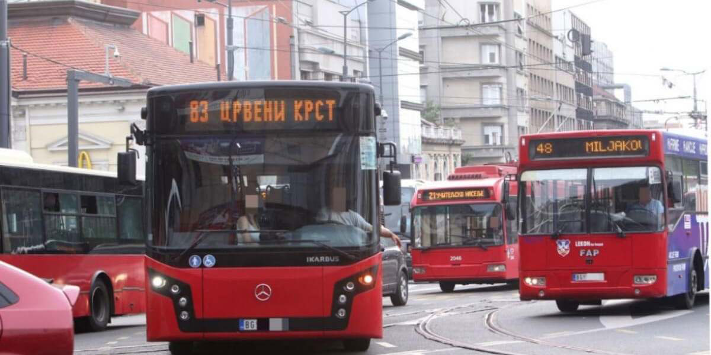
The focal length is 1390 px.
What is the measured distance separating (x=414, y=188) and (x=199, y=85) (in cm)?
3412

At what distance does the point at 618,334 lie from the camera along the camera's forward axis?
53.1 ft

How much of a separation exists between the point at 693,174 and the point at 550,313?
304cm

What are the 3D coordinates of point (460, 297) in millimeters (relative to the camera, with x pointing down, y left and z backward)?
(2363, -2060, -27438)

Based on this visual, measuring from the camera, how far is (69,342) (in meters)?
9.12

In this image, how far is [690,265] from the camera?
20.2 metres

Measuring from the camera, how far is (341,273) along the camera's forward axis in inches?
521

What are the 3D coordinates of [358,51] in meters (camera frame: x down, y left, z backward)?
(-6.69, -0.14, -73.69)

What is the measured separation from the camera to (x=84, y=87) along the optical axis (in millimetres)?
46688

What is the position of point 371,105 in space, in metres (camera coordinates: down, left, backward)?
(-0.71, -0.15, -13.73)

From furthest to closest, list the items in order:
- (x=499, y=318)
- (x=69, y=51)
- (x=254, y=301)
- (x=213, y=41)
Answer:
(x=213, y=41), (x=69, y=51), (x=499, y=318), (x=254, y=301)

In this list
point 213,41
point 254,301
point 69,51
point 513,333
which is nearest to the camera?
point 254,301

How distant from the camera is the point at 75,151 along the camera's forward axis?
107 feet

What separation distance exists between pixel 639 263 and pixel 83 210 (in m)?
7.98

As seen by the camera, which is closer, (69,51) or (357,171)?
(357,171)

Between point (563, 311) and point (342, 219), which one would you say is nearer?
point (342, 219)

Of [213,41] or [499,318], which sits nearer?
[499,318]

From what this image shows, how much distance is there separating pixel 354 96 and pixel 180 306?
8.65 feet

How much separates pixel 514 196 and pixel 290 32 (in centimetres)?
3329

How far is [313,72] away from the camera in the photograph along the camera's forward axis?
6681 centimetres

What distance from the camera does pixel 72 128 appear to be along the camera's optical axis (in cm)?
3247

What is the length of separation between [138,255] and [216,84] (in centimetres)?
911

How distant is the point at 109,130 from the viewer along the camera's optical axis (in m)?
47.0
